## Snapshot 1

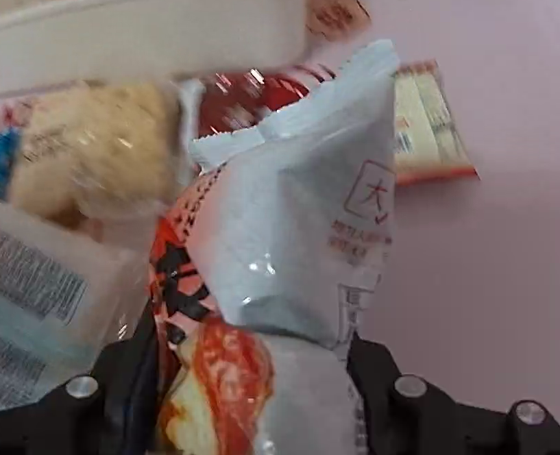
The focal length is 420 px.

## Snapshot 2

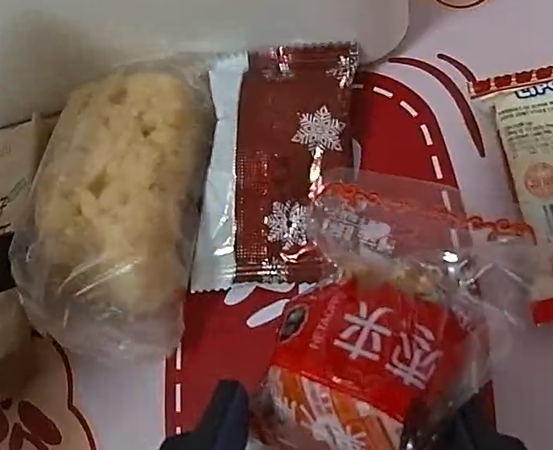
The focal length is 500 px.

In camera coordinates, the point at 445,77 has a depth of 17 centimeters.
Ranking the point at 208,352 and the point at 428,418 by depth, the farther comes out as the point at 208,352.
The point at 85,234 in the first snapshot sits 24 centimeters from the camera.
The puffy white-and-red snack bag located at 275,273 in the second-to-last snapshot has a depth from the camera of 8 centimeters.
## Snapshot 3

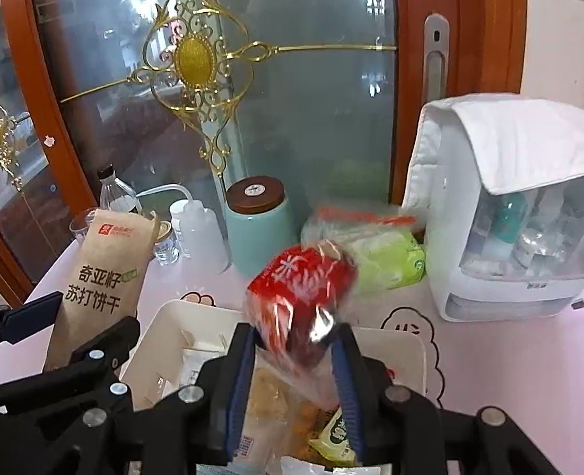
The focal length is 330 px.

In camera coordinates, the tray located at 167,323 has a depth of 39 centimeters.
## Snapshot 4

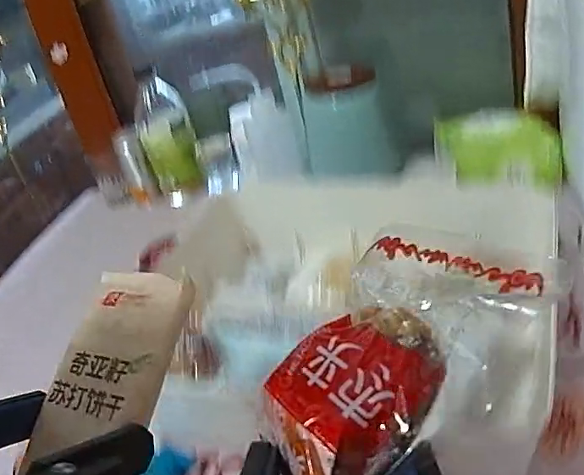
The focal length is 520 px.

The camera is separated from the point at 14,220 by 133 centimeters.
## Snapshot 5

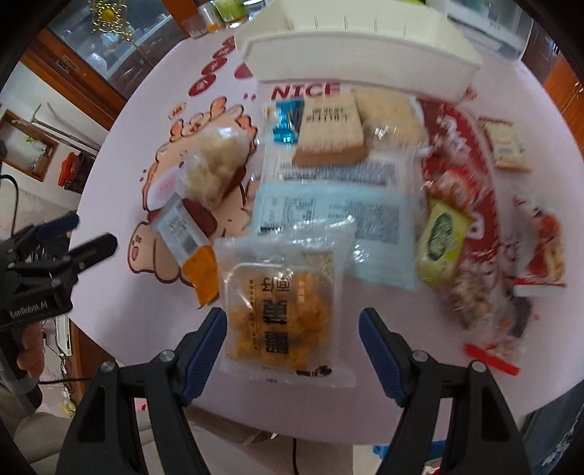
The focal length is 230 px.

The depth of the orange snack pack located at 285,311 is 14 centimeters.
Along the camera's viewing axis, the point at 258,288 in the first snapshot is 8 centimeters out.
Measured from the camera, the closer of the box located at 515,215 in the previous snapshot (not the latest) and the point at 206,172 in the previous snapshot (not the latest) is the box located at 515,215 in the previous snapshot (not the latest).
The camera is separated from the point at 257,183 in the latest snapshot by 22 centimeters.
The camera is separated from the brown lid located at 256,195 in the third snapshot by 47 centimeters.
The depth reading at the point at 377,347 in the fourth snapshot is 12 centimeters.
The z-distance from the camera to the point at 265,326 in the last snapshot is 14 centimeters.
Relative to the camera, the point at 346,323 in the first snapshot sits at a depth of 9 centimeters.
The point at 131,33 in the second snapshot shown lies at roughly 17 centimeters from the camera.
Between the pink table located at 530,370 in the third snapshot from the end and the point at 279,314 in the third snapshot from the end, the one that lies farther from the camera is the pink table located at 530,370 in the third snapshot from the end.
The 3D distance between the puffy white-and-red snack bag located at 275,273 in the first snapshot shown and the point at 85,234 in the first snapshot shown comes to 20 centimeters.
